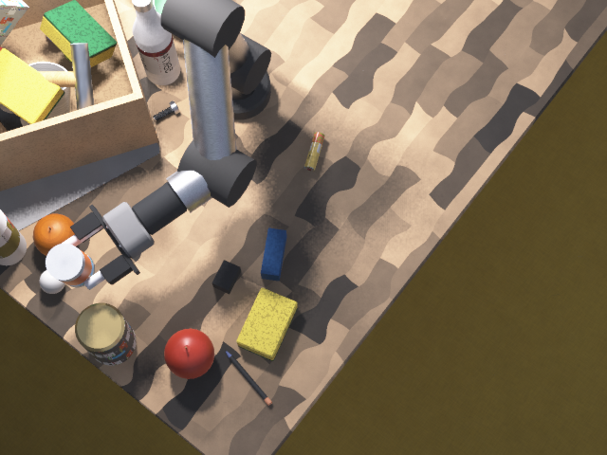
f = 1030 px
Estimate depth: the bottle @ (x=155, y=45). Report lengths in m.
1.63 metres
Please report the distance between the lens and pixel (x=499, y=141). Report lengths in m.
1.72 metres
What's the range from the camera to pixel (x=256, y=108) (m)?
1.72 metres
Give the depth of the can @ (x=105, y=334) relative to the camera. Report lengths in m.
1.51 metres
